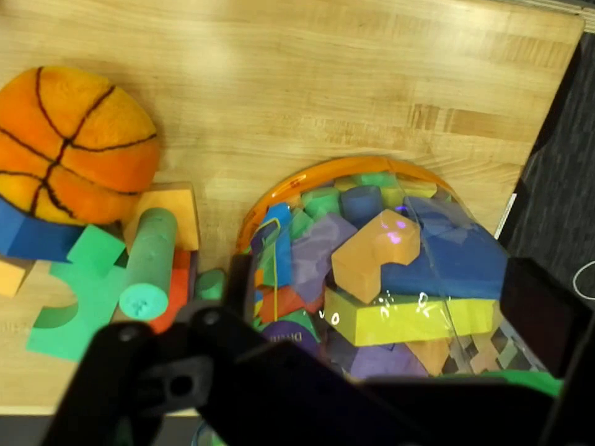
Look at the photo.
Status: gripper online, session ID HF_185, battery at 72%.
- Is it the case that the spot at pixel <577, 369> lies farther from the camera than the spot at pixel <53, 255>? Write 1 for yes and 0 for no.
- 0
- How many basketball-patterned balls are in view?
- One
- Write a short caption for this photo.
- A gripper hovers over a container of colourful toy blocks on a wooden table.
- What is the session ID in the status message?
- HF_185
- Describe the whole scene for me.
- A wooden tabletop is seen from above, with a clear-topped, orange-rimmed container full of colourful blocks near the middle. To the left are an orange ball with black lines and some loose green, blue, orange and red blocks. Dark gripper parts fill much of the bottom of the view, and a dark floor shows at the right.
